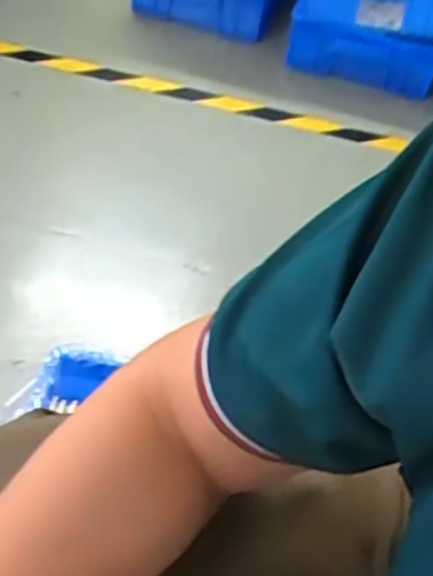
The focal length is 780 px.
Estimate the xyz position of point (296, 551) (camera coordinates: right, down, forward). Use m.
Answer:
(0.047, 0.154, 0.450)

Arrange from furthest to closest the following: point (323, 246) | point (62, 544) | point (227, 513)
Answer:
point (227, 513) → point (62, 544) → point (323, 246)

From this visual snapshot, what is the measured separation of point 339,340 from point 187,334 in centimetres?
13.8

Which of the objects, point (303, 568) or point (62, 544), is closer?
point (62, 544)

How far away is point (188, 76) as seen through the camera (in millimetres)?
1547

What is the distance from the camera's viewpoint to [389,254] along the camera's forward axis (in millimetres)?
273

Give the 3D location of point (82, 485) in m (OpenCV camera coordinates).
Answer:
(-0.063, 0.093, 0.361)

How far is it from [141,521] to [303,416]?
0.385 feet

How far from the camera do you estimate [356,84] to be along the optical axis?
1433mm

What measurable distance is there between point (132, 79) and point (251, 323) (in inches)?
49.65

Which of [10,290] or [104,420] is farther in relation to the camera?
[10,290]

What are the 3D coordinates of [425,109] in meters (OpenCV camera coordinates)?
(0.377, -0.321, 1.470)

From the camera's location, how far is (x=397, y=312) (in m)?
0.265

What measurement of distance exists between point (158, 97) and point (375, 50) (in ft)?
1.316

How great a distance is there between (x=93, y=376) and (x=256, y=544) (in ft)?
1.734

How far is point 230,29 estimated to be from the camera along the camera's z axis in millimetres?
1532

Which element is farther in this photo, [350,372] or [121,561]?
[121,561]

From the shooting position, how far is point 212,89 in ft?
5.166

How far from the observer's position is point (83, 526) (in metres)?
0.362

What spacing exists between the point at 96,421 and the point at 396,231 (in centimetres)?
17.4

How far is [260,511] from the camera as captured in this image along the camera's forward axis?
0.447 meters

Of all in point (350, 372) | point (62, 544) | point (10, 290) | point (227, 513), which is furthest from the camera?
point (10, 290)

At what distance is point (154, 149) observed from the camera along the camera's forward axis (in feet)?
4.755
